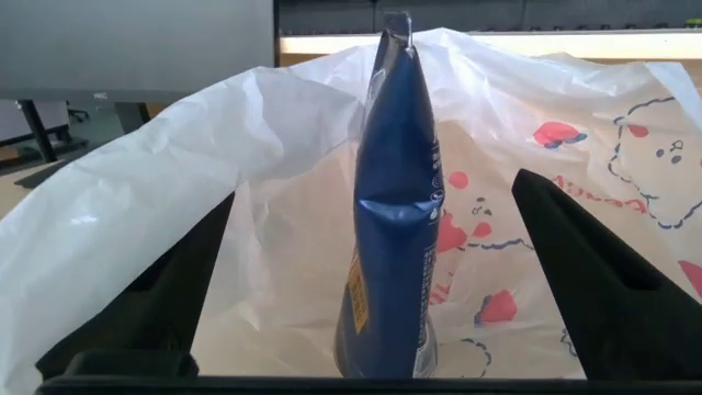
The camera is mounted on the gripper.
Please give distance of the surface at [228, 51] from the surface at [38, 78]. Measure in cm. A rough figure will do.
roughly 30 centimeters

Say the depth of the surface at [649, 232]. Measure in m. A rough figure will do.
The depth is 0.19 meters.

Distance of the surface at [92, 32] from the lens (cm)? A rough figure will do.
Around 42 centimeters.

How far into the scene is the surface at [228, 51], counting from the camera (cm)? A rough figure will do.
It's 38 centimeters away.

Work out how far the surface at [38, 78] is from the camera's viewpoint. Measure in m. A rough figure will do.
0.47 meters.

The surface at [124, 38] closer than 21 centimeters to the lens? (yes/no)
No.

